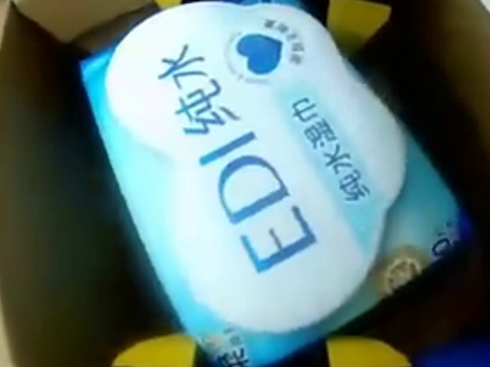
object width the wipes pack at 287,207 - 8.3 centimetres
